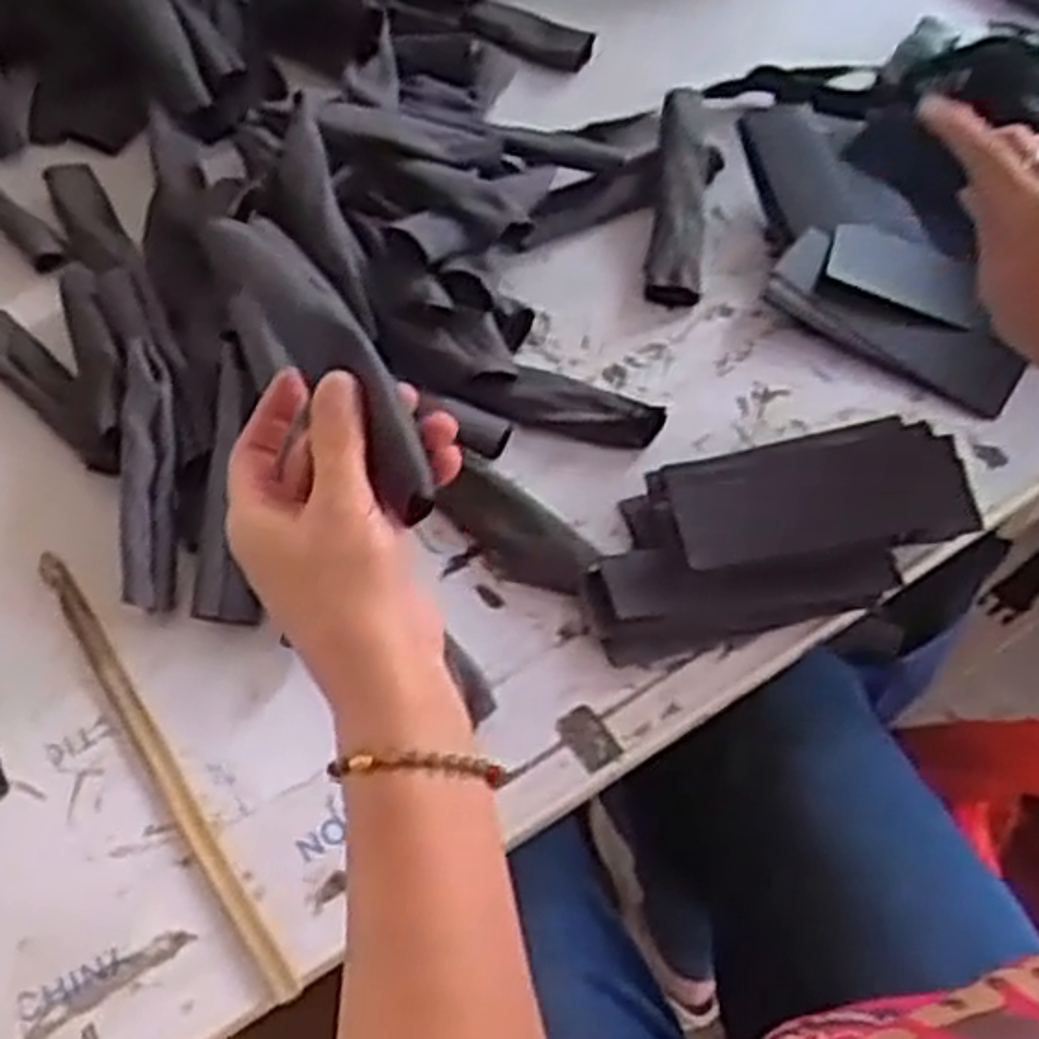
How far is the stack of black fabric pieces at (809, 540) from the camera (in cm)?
65.7
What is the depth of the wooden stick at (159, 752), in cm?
62.3
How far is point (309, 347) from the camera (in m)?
0.499
